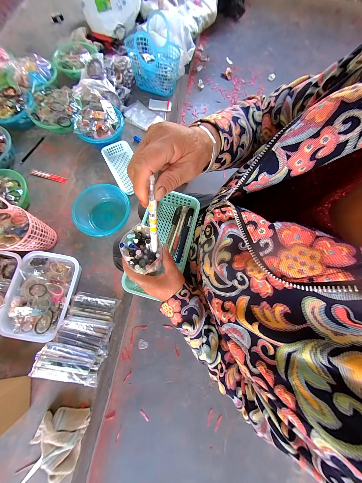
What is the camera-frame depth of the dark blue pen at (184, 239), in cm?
40.6
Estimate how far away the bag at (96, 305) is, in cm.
57.8
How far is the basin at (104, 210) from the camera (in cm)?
65.7
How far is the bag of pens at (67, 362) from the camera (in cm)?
46.5
